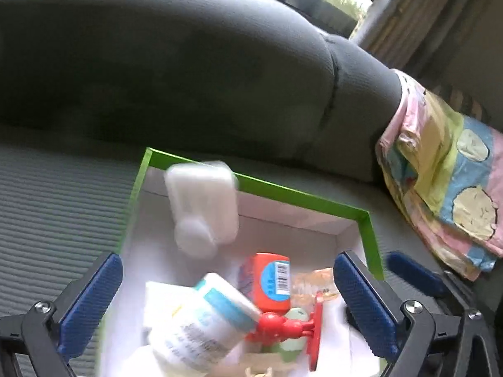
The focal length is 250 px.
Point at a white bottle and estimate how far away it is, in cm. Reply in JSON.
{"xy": [202, 194], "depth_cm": 22.3}
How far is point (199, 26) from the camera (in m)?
0.292
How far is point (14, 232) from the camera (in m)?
0.185
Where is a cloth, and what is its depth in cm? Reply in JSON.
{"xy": [443, 170], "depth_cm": 52.2}
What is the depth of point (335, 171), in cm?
48.1
